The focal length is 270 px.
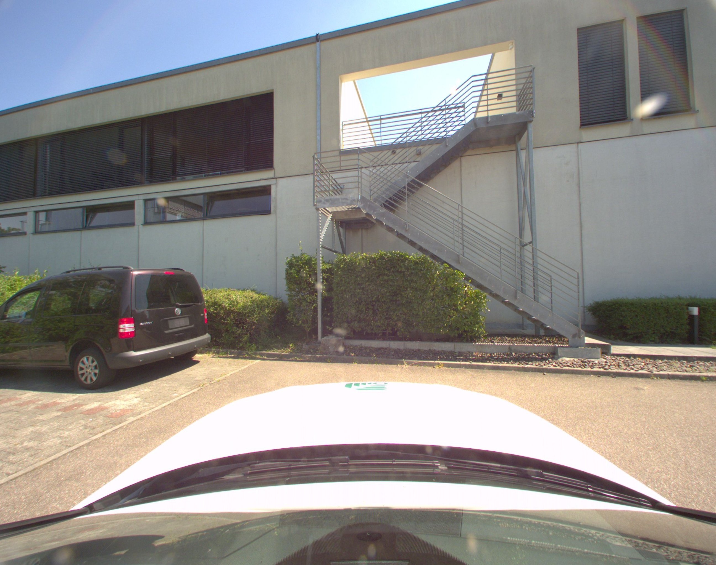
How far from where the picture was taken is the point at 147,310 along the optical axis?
4263 mm

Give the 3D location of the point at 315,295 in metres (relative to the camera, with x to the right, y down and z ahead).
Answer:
(-1.21, 0.38, 6.82)

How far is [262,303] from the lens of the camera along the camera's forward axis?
6.58 metres

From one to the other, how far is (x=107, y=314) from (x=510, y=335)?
24.4ft

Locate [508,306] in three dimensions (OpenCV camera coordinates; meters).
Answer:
(3.29, 0.57, 6.04)

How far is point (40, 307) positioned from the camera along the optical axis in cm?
438

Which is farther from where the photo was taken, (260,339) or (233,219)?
(233,219)

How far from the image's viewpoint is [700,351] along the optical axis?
467 cm

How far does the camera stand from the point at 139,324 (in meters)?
4.11

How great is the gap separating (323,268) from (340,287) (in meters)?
0.83

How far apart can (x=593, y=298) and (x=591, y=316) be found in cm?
49

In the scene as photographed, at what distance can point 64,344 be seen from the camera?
13.7ft

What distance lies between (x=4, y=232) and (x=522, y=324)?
71.4 feet

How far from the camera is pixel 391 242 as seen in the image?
795 cm

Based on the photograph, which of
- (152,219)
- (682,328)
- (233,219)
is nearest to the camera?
(682,328)

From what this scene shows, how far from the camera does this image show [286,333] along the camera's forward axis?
682cm

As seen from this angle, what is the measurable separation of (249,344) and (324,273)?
2395 millimetres

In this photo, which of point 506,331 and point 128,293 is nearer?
point 128,293

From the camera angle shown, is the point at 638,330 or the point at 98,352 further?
the point at 638,330

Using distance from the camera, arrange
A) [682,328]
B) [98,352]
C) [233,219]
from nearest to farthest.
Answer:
[98,352] → [682,328] → [233,219]

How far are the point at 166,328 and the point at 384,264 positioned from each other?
4.07 meters

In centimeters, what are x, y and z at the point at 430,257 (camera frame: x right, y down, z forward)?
(163, -57, 649)

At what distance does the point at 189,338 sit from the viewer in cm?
479
